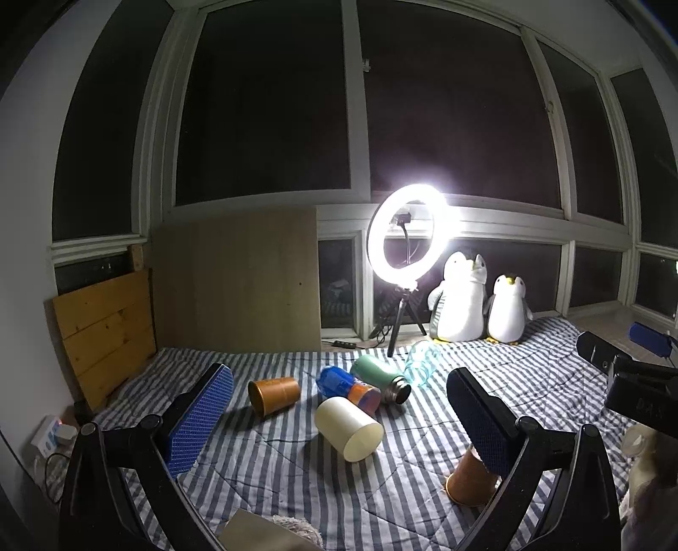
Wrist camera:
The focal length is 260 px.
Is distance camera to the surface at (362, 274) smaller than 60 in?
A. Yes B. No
A
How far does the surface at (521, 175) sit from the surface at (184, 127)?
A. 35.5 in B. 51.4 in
B
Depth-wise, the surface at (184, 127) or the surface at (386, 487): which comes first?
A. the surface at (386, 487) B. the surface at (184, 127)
A
